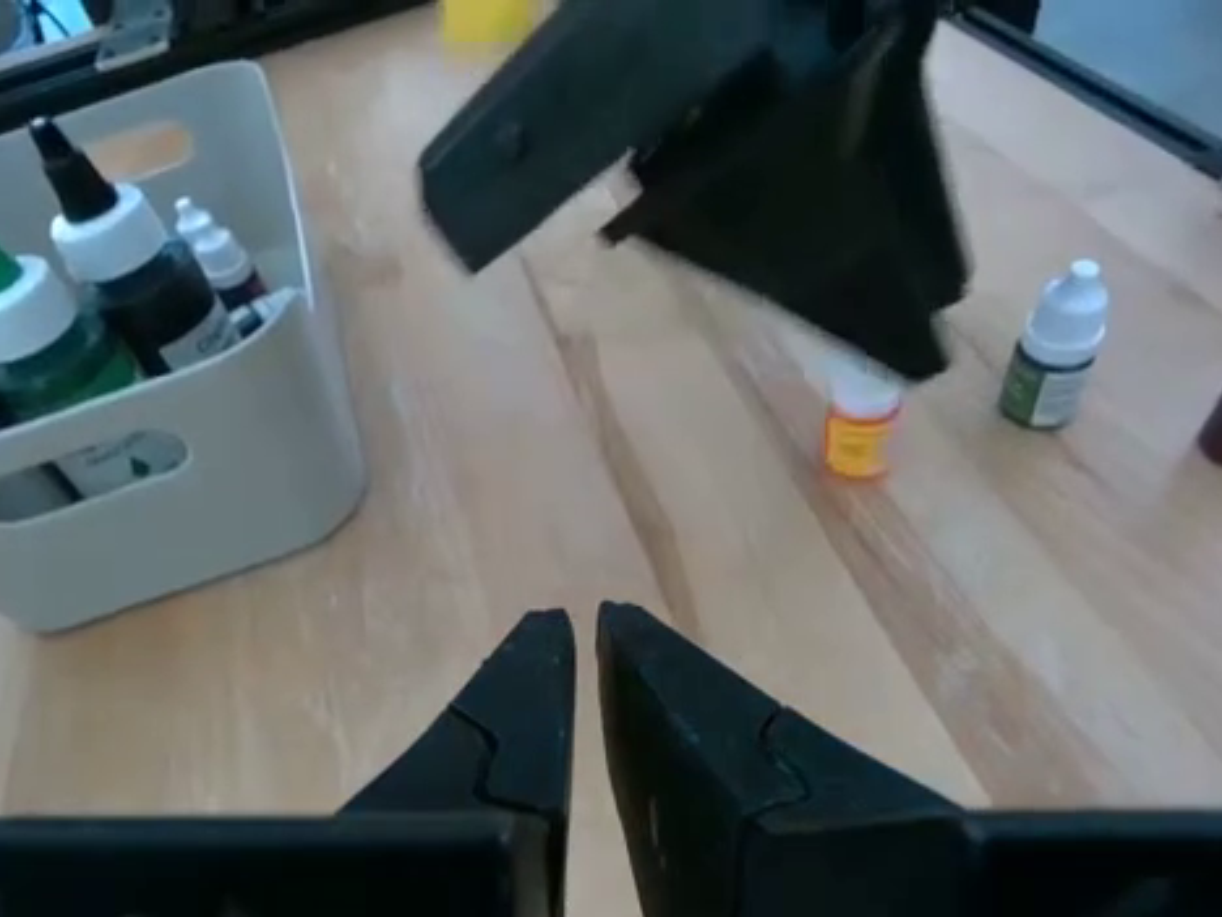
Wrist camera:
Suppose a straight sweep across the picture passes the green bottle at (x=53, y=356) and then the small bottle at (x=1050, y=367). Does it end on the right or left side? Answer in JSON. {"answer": "right"}
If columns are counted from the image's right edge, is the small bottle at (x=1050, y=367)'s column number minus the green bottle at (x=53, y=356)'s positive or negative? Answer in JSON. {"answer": "negative"}
